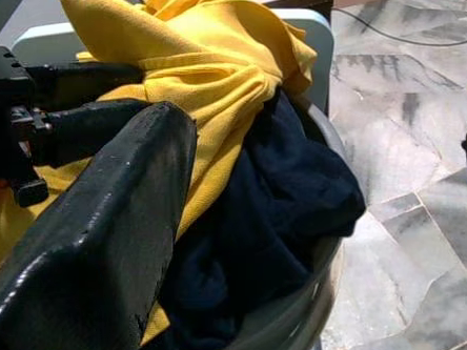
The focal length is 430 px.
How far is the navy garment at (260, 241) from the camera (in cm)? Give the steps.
Real span ≈ 7.8 cm
Edge pixels: (209, 209), (311, 273)
Span in pixels = √((311 − 209)² + (273 − 209)²) = 120 px
Distance from the camera = focal length × real span / span in pixels = 430 × 7.8 / 120 = 27.9 cm
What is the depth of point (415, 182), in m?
1.077
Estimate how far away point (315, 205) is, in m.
0.261
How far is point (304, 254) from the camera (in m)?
0.275
